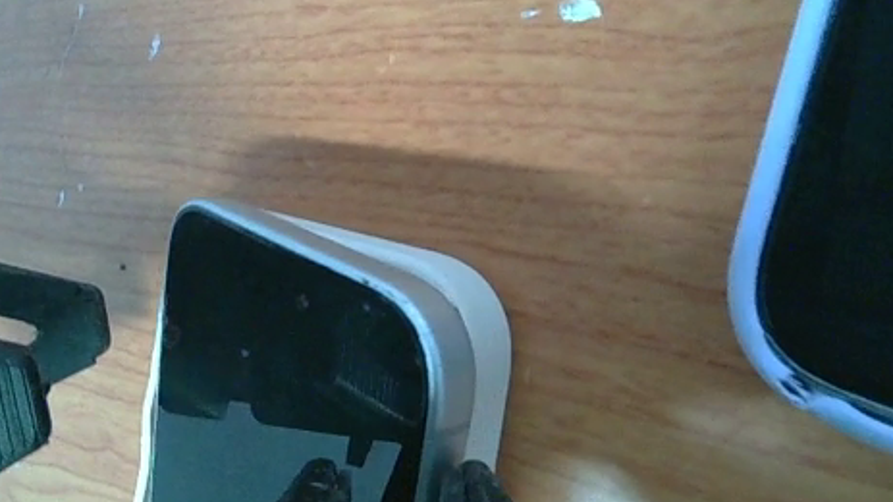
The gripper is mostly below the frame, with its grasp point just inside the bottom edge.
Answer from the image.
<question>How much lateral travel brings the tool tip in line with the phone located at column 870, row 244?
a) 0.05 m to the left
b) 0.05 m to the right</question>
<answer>b) 0.05 m to the right</answer>
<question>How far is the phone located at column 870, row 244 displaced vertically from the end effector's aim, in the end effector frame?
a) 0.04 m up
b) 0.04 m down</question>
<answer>a) 0.04 m up</answer>
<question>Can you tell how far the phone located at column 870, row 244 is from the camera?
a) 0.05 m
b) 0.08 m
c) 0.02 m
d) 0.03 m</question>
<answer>b) 0.08 m</answer>
